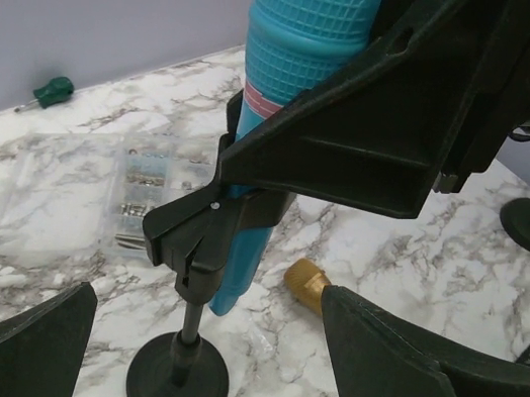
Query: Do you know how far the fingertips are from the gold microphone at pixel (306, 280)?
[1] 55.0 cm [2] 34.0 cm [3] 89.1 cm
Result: [2] 34.0 cm
